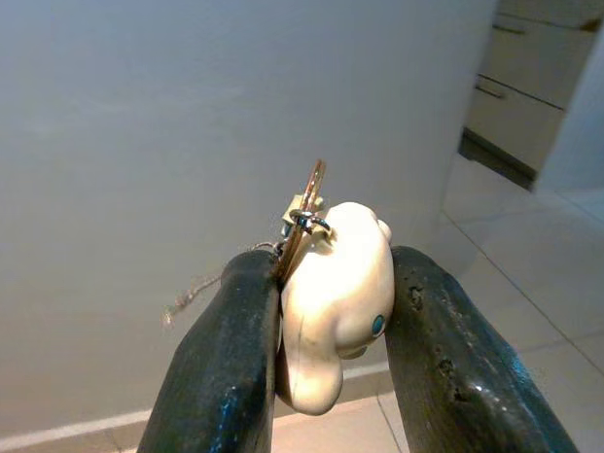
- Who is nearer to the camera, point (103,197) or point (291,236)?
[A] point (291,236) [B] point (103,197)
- A
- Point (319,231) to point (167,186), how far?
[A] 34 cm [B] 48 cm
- B
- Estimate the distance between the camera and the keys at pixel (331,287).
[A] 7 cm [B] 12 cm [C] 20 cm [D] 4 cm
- A
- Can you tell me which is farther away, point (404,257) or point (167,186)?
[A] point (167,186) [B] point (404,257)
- A
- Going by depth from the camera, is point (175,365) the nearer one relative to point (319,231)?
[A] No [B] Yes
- B
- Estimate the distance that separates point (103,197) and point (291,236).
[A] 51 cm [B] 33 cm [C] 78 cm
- A
